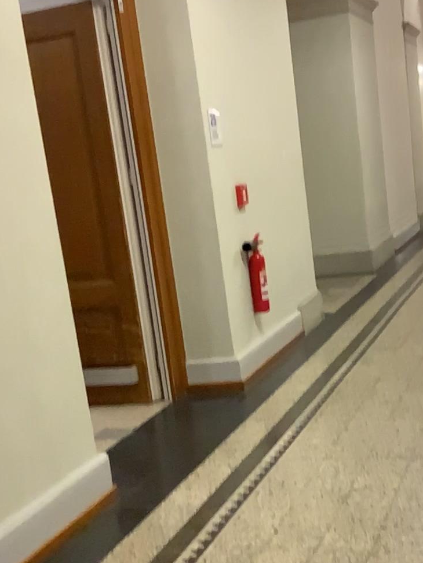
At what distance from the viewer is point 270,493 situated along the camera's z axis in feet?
13.0

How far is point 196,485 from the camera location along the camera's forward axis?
13.8 feet

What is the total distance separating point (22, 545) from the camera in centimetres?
341

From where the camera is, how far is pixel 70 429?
3886mm

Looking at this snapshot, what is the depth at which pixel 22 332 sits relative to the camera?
11.9 ft

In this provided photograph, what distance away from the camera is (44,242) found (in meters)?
3.84

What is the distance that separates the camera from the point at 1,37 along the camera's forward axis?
12.0 ft
